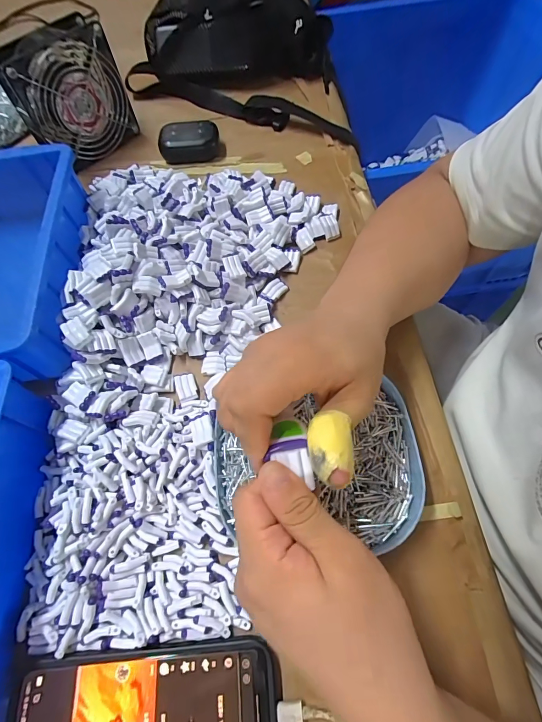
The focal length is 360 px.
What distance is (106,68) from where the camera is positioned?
1.372 feet

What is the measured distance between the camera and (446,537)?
256mm

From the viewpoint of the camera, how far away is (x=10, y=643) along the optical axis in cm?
23.4

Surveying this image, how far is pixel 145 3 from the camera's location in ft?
2.329

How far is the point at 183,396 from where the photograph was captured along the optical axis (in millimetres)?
307

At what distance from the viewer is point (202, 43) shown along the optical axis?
48.9 centimetres

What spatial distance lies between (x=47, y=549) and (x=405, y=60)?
3.673 ft

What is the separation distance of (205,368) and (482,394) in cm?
24.5

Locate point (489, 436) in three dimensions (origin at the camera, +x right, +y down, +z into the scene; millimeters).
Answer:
(180, 62, 293)

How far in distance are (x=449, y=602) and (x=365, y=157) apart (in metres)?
1.050

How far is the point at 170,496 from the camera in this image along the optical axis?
0.877ft

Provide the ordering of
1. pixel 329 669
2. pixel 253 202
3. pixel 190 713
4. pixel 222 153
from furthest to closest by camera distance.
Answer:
pixel 222 153, pixel 253 202, pixel 190 713, pixel 329 669

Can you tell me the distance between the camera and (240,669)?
22.0 centimetres

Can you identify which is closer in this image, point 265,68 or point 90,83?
point 90,83

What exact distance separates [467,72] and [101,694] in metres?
1.215

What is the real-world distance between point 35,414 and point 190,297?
16.0cm

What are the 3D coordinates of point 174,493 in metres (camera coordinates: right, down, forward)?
(-0.073, 0.101, 0.269)

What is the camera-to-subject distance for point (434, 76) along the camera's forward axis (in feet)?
2.863

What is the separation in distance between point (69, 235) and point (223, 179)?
0.180 metres

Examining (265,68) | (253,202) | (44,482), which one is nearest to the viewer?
(44,482)

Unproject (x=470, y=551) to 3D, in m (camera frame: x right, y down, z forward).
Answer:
(0.142, 0.136, 0.252)

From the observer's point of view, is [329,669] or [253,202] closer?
[329,669]
